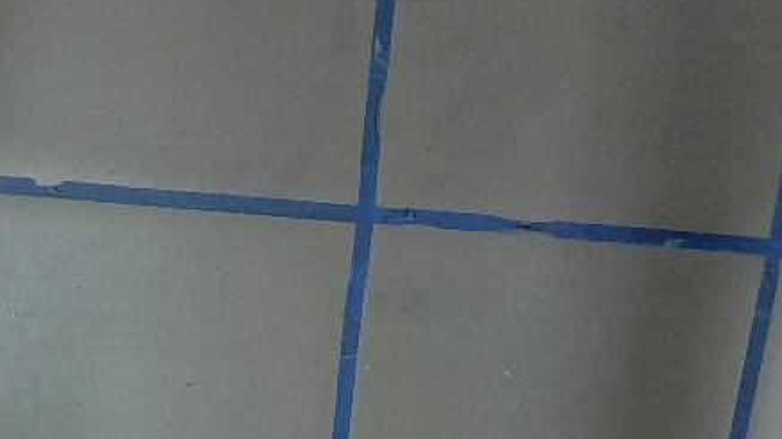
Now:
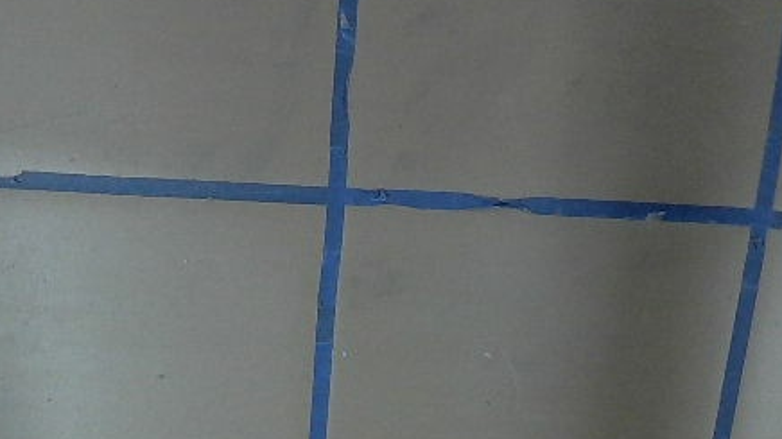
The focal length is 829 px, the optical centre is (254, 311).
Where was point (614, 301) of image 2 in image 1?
[631, 325]
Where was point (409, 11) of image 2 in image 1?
[441, 39]
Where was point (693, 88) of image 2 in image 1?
[713, 121]
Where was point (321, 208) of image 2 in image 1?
[350, 226]
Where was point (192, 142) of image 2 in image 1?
[228, 158]
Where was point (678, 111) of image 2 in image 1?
[698, 143]
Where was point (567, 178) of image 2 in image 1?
[589, 204]
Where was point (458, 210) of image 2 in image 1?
[482, 232]
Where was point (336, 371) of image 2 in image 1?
[359, 385]
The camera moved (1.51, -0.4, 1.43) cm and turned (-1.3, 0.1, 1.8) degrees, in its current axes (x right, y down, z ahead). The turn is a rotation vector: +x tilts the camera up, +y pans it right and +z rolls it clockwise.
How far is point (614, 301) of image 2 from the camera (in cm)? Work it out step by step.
Match in image 1: (631, 325)
Lens distortion: small
Corrected for the turn = (631, 325) rotated by (1.3, -0.1, -1.8) degrees = (629, 294)
Parallax in x = 629 - 614 = 15 px
Pixels from centre = 629 - 254 = 375 px
Depth = (focal length · move right - pixels from centre · move ahead) / parallax = (829 · 1.51 - 375 · 1.43) / 15 = (1251.79 - 536.25) / 15 = 715.54 / 15 = 47.7 cm
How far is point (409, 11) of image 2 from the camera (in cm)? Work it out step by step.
Match in image 1: (441, 39)
Lens distortion: small
Corrected for the turn = (441, 39) rotated by (1.3, -0.1, -1.8) degrees = (432, 12)
Parallax in x = 432 - 409 = 23 px
Pixels from centre = 432 - 254 = 178 px
Depth = (focal length · move right - pixels from centre · move ahead) / parallax = (829 · 1.51 - 178 · 1.43) / 23 = (1251.79 - 254.54) / 23 = 997.25 / 23 = 43.4 cm
